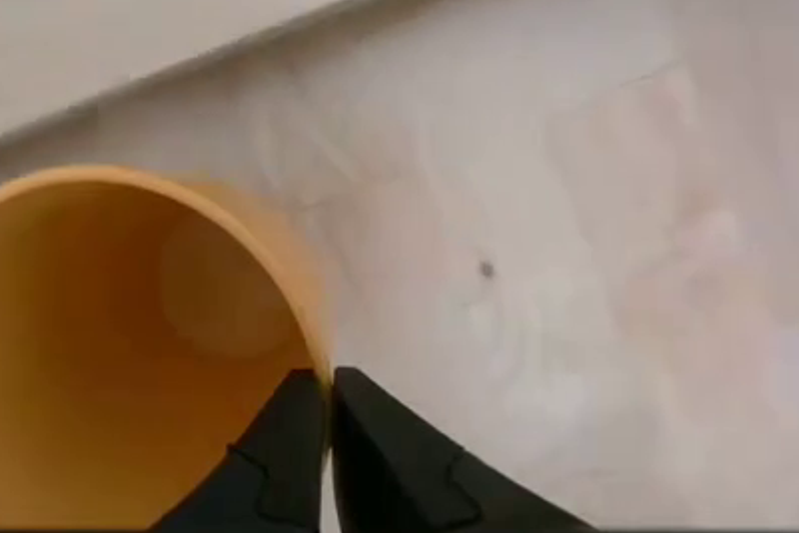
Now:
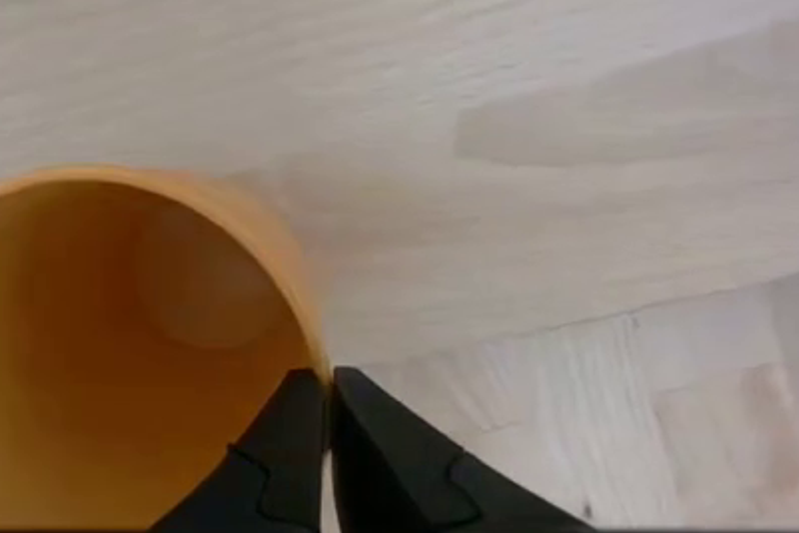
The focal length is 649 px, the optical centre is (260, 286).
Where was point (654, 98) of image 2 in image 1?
out of view
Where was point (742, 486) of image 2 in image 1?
[656, 220]
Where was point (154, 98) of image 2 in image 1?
out of view
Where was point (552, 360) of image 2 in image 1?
[428, 92]
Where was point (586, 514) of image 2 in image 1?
[488, 274]
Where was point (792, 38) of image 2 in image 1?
out of view
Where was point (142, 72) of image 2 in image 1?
out of view
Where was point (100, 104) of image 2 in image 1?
out of view
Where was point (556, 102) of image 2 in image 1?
out of view
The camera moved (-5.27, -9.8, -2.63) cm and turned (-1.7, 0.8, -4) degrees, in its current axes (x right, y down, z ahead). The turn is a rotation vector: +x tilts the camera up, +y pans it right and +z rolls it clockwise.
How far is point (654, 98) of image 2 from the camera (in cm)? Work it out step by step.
Match in image 1: out of view, so can't triangulate
Estimated depth ~ 18.3 cm
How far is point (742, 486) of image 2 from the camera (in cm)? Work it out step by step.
Match in image 1: (656, 220)
Lens distortion: small
Corrected for the turn = (656, 220) rotated by (1.7, -0.8, 4) degrees = (649, 228)
Parallax in y = 228 - 486 = -258 px
Pixels from centre = 228 - 286 = -58 px
Depth = (focal length * move down - pixels from centre * move ahead) / parallax = (649 * (-9.8) - (-58) * (-2.63)) / (-258) = (-6360.2 - 152.54) / (-258) = -6512.74 / (-258) = 25.2 cm
